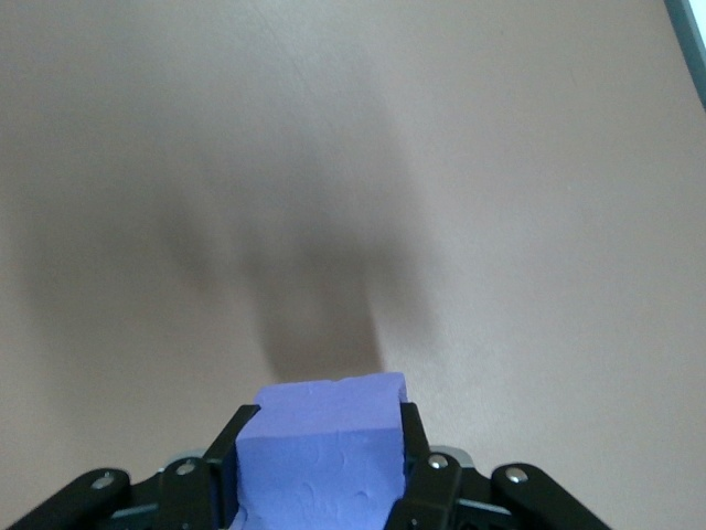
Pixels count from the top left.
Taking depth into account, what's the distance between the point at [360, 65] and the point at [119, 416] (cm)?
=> 27.2 centimeters
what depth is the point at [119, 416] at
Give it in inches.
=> 10.7 inches
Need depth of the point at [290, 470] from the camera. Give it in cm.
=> 12.3 centimeters
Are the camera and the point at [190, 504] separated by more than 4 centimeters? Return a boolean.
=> true
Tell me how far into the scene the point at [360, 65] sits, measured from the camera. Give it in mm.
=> 271 millimeters
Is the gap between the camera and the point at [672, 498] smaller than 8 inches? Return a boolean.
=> false
